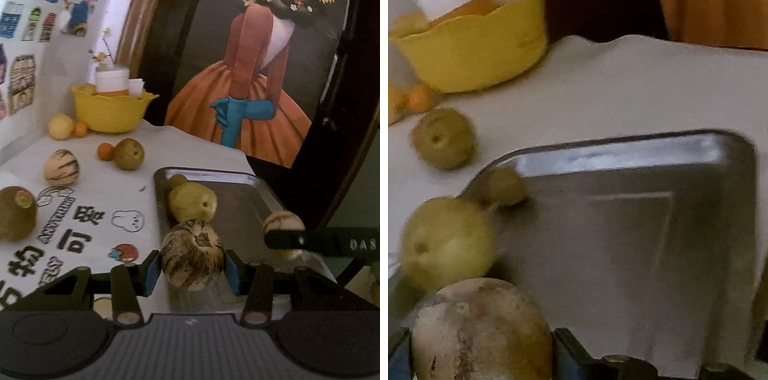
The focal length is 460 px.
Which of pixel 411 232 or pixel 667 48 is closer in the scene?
pixel 411 232

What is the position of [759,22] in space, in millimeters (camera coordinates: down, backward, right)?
(-268, -675, 301)

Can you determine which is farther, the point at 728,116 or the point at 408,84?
the point at 408,84

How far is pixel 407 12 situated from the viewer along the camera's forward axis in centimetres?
58.1

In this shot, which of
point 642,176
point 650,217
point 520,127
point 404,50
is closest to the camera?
point 650,217

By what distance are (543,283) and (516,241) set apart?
46 millimetres

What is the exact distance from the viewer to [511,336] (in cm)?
11.9

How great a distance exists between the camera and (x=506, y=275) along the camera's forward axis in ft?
0.86

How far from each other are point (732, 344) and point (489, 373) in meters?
0.10

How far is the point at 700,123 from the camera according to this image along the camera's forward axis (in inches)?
14.44

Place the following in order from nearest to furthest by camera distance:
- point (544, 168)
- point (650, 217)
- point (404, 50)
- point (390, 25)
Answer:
point (650, 217), point (544, 168), point (404, 50), point (390, 25)

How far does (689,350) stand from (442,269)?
0.13 m

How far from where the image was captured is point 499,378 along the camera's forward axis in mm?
114

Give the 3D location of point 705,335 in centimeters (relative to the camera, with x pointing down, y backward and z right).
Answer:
(6.2, -19.2, 5.8)

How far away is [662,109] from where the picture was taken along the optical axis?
399 mm

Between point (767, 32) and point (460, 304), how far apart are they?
0.72 metres

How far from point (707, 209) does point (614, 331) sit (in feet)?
0.30

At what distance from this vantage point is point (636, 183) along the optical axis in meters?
0.30

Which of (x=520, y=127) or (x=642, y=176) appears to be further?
(x=520, y=127)

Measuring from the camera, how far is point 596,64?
523 millimetres

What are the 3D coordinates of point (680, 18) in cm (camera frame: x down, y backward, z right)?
(-29.1, -74.5, 18.3)

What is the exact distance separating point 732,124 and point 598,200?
14.0 centimetres

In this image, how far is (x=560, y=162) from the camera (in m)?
0.34
